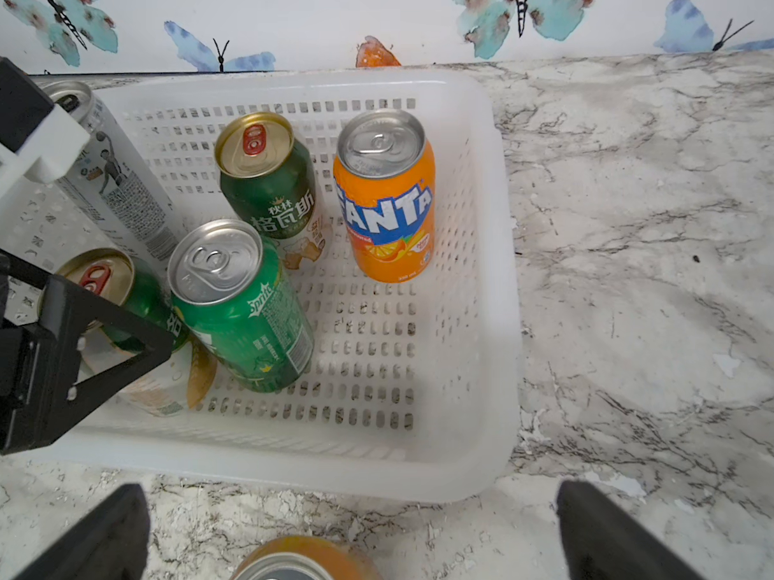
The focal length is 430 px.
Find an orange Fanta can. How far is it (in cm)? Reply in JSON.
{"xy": [384, 157], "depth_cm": 25.0}
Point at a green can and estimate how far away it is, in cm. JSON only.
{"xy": [235, 298], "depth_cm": 21.8}
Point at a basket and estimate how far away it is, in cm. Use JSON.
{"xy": [397, 423], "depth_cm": 28.4}
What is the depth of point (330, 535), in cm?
26.3
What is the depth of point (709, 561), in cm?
23.1
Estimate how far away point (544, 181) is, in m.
0.38
